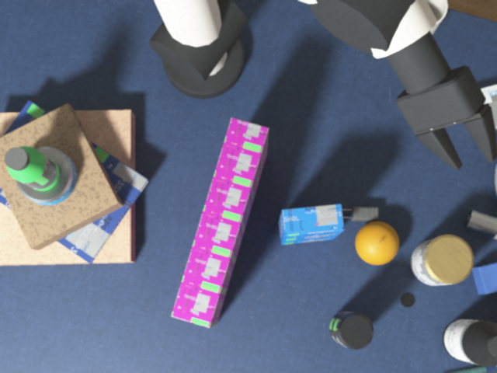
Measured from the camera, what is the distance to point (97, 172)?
1.179 metres

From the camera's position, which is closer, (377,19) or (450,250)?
(377,19)

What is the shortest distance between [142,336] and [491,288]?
0.560m

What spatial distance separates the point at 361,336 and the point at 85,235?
45.2cm

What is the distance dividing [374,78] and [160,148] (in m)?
0.382

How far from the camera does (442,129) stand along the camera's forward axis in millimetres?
941

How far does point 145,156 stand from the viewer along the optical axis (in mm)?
1293

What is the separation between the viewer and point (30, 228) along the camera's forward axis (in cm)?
116.7

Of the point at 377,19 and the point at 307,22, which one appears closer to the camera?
the point at 377,19

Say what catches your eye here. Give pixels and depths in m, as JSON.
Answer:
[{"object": "coin", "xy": [407, 300], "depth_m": 1.252}]

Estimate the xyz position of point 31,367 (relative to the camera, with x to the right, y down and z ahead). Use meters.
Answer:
(-0.349, 0.292, 1.243)

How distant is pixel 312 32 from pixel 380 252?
397 millimetres

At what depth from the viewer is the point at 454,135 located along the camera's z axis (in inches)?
50.92

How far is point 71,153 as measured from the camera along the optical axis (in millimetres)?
1184

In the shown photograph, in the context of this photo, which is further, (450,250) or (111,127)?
(111,127)

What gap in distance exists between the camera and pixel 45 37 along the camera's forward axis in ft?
4.349

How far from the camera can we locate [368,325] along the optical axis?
43.96 inches

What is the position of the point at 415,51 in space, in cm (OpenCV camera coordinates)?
(18.8, -15.1, 86.7)
